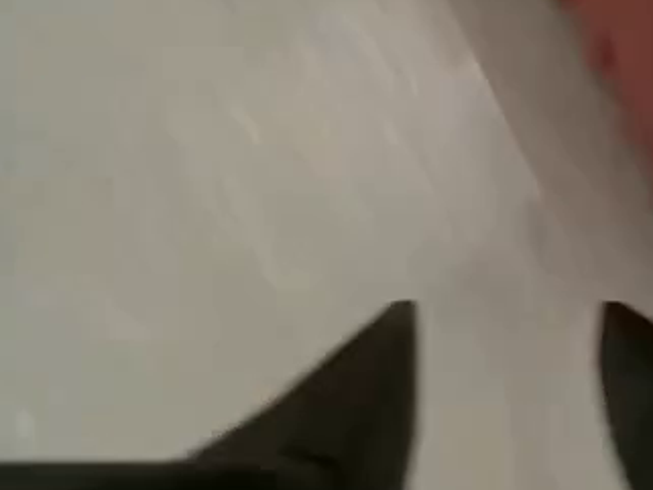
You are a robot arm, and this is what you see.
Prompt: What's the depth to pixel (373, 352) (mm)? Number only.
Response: 83

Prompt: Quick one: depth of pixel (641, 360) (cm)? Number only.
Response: 8.1

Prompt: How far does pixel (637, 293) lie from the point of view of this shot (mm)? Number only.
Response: 259

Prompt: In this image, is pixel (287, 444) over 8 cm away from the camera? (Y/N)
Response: N

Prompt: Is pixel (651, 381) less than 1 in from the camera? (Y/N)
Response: N

